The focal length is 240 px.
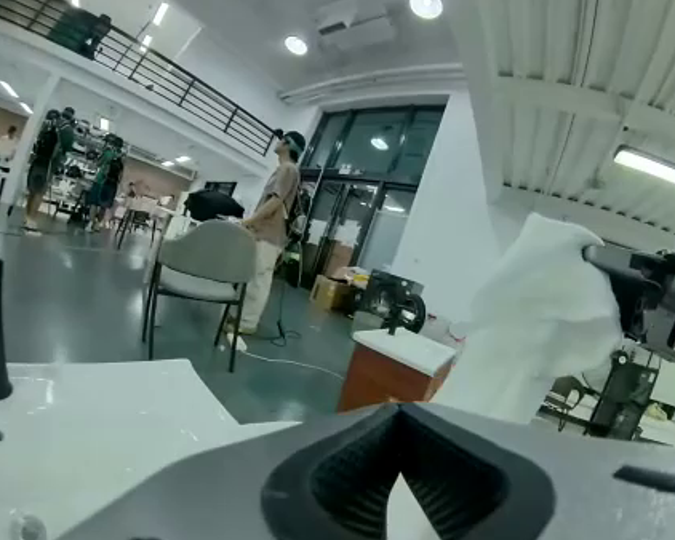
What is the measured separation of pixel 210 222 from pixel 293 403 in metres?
0.971

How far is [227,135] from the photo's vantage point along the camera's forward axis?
18.346ft

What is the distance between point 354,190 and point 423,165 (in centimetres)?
152.2

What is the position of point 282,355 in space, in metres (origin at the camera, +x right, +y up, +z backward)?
(-0.426, -0.631, -1.773)

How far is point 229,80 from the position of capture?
5.244 m

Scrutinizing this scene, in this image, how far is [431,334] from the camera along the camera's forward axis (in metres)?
2.643

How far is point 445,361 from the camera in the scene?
1.106m

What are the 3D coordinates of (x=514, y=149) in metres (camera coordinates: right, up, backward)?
(1.909, 1.419, -2.108)

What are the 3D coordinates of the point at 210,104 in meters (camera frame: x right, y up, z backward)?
(-3.248, 3.972, -5.199)

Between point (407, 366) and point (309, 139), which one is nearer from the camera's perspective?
point (407, 366)

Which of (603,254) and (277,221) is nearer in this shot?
(603,254)

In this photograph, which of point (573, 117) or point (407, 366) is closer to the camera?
point (407, 366)

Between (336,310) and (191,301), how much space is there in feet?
6.937

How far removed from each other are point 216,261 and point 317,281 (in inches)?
115.99

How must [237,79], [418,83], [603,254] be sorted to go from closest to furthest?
1. [603,254]
2. [418,83]
3. [237,79]

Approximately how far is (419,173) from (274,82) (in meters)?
5.178

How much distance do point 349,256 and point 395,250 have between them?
99.1 cm

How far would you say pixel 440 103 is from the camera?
409.9 centimetres

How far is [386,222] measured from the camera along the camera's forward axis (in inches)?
175.48

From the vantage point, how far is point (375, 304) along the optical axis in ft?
10.009

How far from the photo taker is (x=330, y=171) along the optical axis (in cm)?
543.4

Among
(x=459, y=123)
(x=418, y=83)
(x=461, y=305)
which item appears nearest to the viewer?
(x=461, y=305)

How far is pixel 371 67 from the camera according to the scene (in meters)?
4.648
